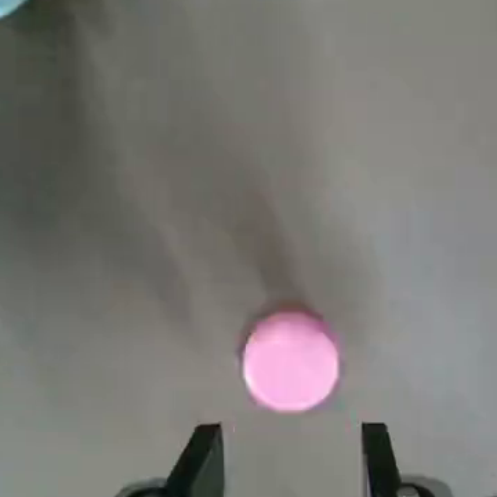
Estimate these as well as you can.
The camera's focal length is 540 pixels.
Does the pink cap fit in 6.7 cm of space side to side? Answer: yes
